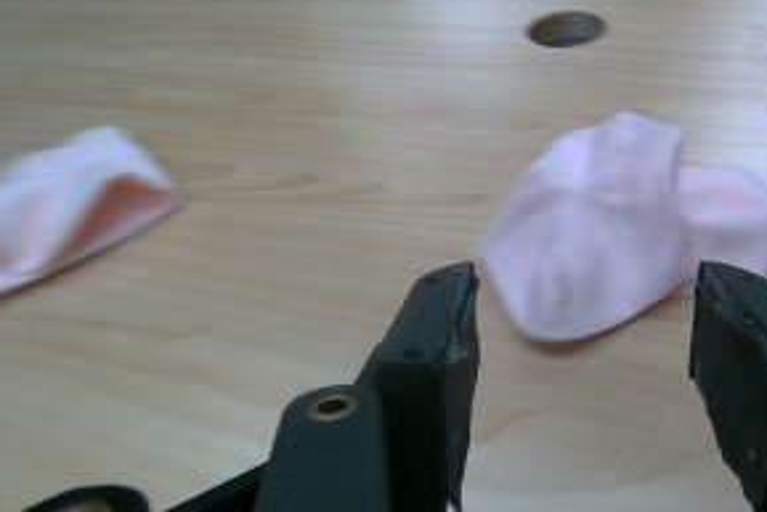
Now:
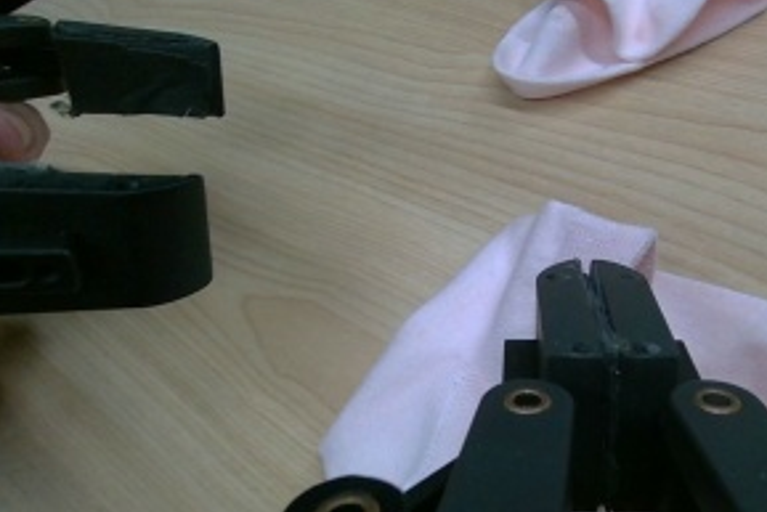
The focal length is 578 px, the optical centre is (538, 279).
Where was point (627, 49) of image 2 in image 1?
[17, 265]
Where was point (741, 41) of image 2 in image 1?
[143, 240]
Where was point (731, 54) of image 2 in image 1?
[128, 254]
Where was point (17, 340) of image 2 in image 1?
out of view
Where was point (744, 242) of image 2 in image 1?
[44, 433]
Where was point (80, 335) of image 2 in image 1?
out of view
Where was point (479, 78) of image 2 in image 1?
out of view
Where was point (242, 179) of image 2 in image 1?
out of view
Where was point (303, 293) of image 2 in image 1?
out of view
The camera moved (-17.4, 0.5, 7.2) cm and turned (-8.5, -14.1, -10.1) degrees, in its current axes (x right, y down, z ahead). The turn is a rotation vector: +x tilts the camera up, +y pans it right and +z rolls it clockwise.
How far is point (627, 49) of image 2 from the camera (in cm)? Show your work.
In image 1: (17, 265)
Lens distortion: small
Corrected for the turn = (17, 265) rotated by (8.5, 14.1, 10.1) degrees = (238, 120)
Disparity in x = 238 - 627 = -389 px
Pixels from centre = 238 - 538 = -300 px
Depth = (focal length * move right - pixels from centre * move ahead) / disparity = (578 * (-17.4) - (-300) * 7.2) / (-389) = (-10057.2 - (-2160)) / (-389) = -7897.2 / (-389) = 20.3 cm
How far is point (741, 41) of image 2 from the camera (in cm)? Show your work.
In image 1: (143, 240)
Lens distortion: small
Corrected for the turn = (143, 240) rotated by (8.5, 14.1, 10.1) degrees = (335, 111)
Disparity in x = 335 - 741 = -406 px
Pixels from centre = 335 - 538 = -203 px
Depth = (focal length * move right - pixels from centre * move ahead) / disparity = (578 * (-17.4) - (-203) * 7.2) / (-406) = (-10057.2 - (-1461.6)) / (-406) = -8595.6 / (-406) = 21.2 cm
